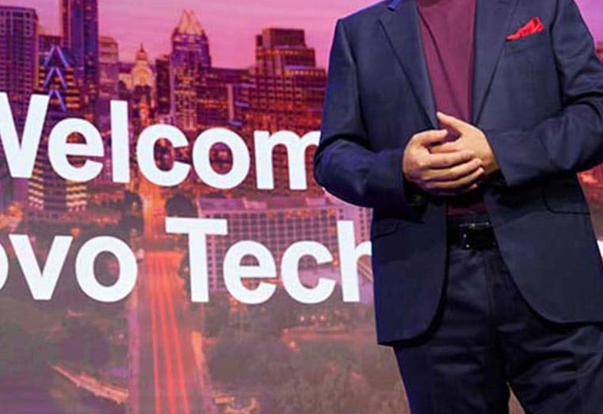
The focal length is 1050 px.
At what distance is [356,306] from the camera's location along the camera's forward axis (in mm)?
3831

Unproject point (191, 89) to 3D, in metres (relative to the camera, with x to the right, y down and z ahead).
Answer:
(-0.41, -0.43, 3.86)

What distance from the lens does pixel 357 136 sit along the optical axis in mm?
1744

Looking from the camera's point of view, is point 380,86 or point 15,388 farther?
point 15,388

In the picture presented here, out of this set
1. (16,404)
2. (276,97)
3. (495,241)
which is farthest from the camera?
(276,97)

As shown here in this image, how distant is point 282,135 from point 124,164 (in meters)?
0.64

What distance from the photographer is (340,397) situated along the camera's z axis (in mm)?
3712

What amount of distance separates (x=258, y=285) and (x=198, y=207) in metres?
0.35

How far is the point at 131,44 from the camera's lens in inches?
149

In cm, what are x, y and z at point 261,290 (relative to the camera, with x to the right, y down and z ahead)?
(-14, 29, 374)

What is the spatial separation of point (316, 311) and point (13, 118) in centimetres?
126

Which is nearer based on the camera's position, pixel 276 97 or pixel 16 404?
pixel 16 404

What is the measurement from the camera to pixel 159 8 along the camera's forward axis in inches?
152

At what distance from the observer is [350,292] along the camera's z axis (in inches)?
151

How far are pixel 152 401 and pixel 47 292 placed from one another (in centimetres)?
50

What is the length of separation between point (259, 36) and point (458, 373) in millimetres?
2646

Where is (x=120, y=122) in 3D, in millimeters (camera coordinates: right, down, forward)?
(-647, -302, 3733)

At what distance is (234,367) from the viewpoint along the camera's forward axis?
3.63 m

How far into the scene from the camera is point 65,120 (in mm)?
3650

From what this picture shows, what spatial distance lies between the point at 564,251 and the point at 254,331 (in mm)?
2242

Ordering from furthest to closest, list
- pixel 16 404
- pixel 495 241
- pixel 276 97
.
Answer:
pixel 276 97 → pixel 16 404 → pixel 495 241

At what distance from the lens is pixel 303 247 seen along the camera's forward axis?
3.84 metres

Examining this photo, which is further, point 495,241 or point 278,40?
point 278,40
